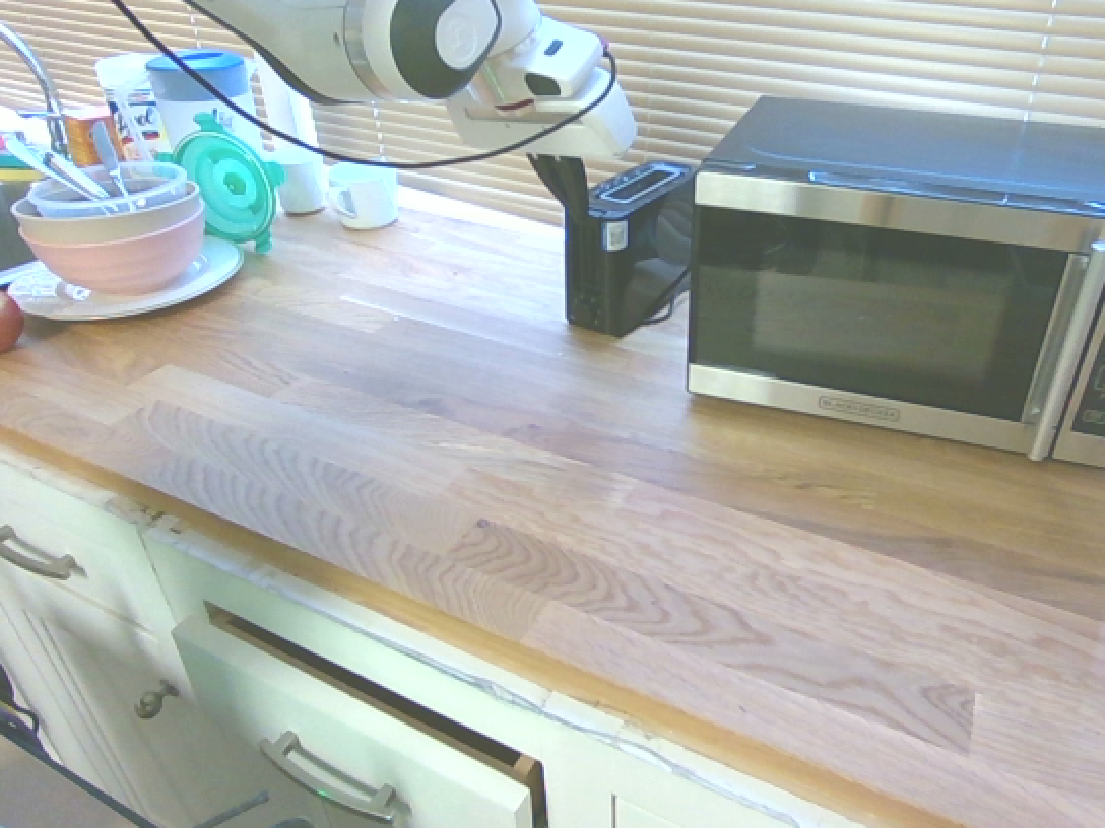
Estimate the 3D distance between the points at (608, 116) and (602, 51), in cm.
5.4
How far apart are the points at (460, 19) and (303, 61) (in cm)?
13.1
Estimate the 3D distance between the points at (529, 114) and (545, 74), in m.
0.081
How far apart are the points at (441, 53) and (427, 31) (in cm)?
1.8
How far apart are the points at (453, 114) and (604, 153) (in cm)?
16.7
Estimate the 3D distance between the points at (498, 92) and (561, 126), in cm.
6.5
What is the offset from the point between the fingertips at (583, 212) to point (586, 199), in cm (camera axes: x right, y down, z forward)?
0.4, -0.9, -2.2
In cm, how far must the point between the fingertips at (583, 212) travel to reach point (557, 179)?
5.7
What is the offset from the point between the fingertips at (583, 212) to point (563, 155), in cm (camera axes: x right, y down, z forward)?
-1.3, -4.2, -8.2
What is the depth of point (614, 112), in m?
0.699
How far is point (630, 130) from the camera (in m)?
0.721
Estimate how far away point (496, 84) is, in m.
0.685
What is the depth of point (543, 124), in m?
0.739
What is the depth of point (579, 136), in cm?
72.9
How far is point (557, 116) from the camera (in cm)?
72.5
